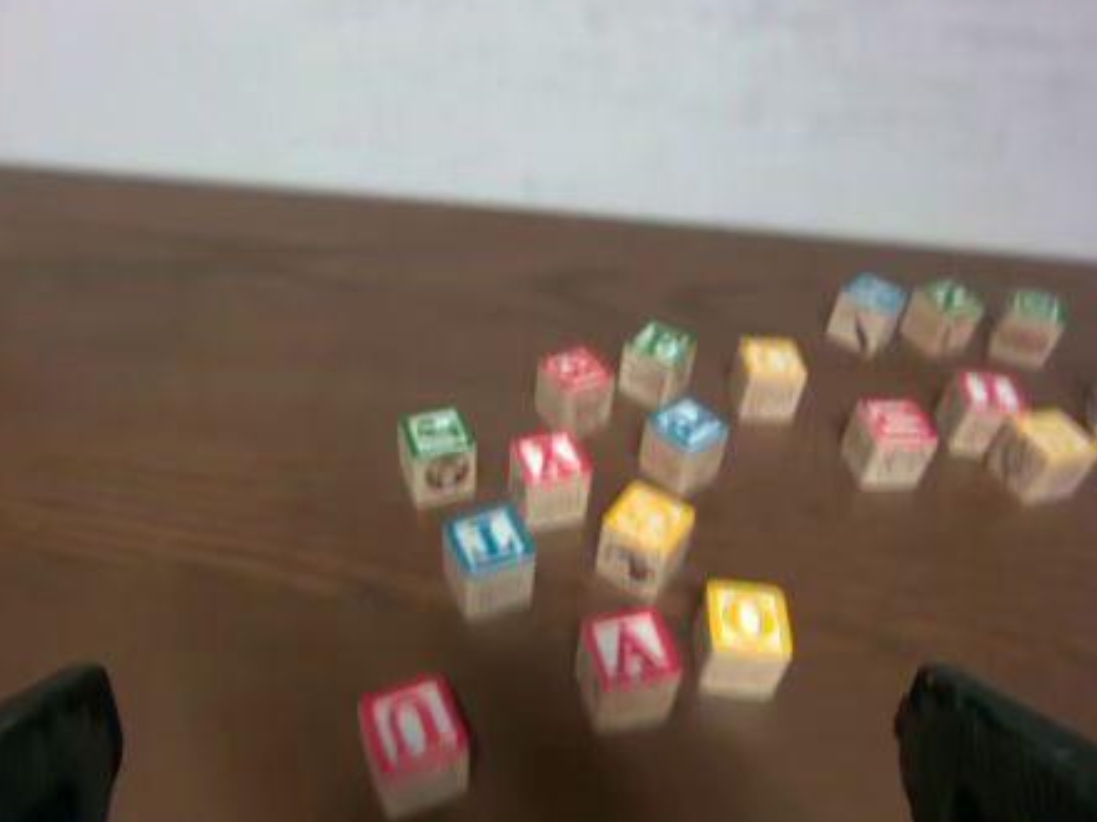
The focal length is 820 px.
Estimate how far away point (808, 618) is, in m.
0.344
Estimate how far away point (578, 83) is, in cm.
54.2
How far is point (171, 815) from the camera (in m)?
0.276
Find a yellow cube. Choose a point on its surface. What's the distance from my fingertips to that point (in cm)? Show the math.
Where the fingertips would meet: at (495, 710), depth ≈ 9.5 cm
Yellow cube: at (650, 518), depth ≈ 34.2 cm
Ahead = object depth - fingertip depth = 34.2 - 9.5 = 24.7 cm
Right of the fingertips ≈ 6.3 cm
Down from the fingertips ≈ 0.6 cm
Total distance = √(ahead² + right² + down²) = √(24.7² + 6.3² + 0.6²) = 25.5 cm
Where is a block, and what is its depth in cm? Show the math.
Pixel: (416, 743)
Edges: (396, 688), (436, 806)
Apparent span = √((436 - 396)² + (806 - 688)²) = 125 px
Physical span ≈ 4.3 cm
Depth = focal length · physical span / apparent span = 820 · 4.3 / 125 = 28.2 cm
